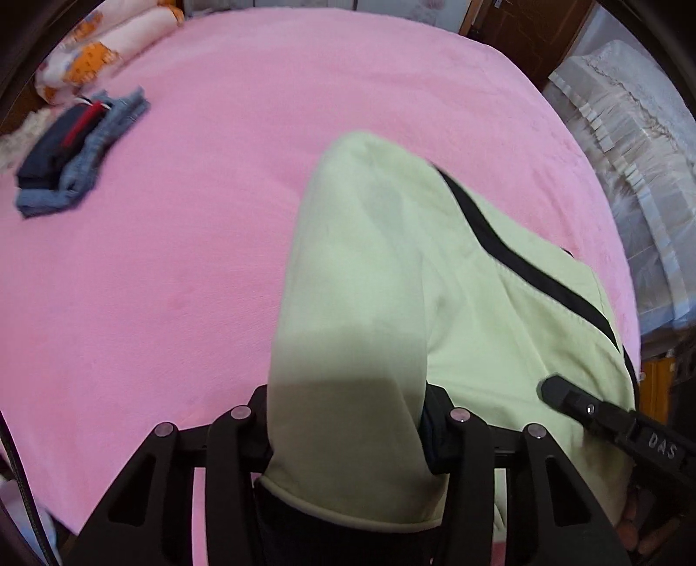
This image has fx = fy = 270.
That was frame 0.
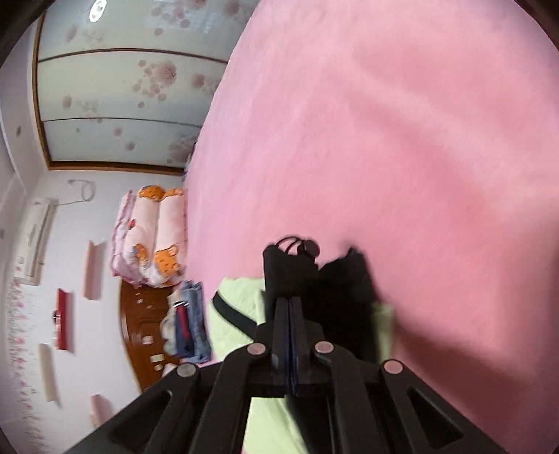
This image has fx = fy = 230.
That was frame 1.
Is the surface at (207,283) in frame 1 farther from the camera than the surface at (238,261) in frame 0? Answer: yes
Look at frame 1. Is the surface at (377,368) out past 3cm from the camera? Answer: yes
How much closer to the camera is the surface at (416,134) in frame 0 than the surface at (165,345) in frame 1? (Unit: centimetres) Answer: 102.2cm
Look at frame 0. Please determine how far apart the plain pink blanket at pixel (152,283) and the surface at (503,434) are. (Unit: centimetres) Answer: 28.0cm
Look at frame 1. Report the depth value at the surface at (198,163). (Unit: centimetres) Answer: 115.5cm
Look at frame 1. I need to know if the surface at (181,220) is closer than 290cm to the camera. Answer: yes
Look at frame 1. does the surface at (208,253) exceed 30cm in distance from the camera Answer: yes
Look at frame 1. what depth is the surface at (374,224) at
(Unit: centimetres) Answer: 15.6cm
